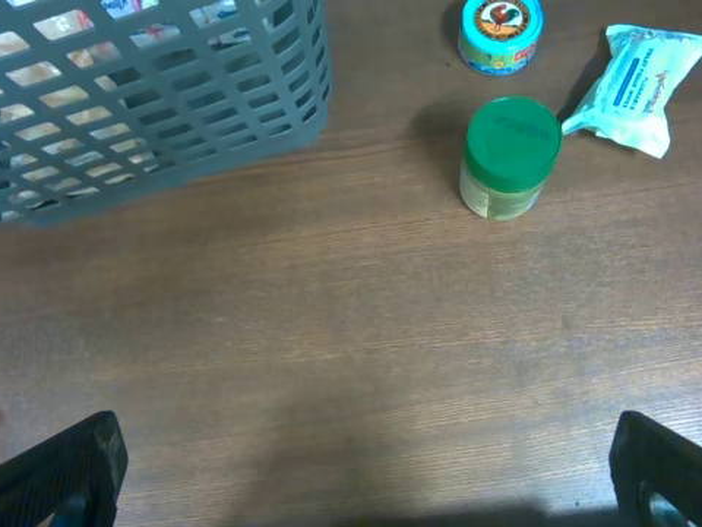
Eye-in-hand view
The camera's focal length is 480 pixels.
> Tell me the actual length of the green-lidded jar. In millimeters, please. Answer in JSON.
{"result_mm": 96}
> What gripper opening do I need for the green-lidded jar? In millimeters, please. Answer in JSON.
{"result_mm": 61}
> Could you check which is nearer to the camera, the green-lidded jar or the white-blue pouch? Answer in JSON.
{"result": "green-lidded jar"}
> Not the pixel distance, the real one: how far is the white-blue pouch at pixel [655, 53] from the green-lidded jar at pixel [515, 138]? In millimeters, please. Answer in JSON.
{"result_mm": 175}
